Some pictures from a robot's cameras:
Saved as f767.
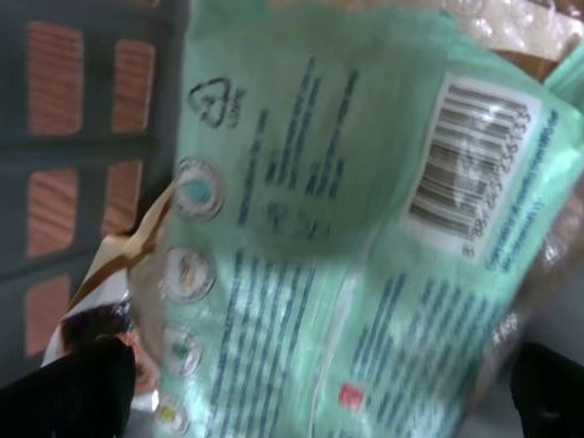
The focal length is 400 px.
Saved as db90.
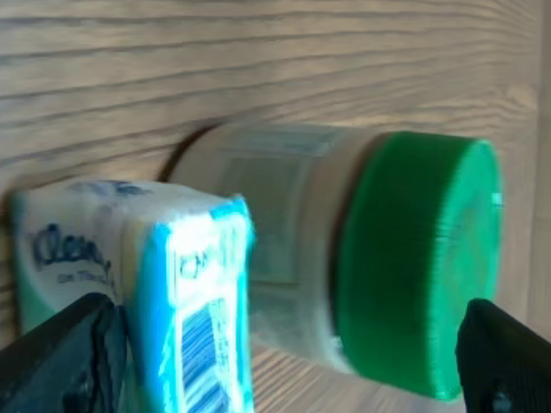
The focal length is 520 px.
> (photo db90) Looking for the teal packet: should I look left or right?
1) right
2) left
2
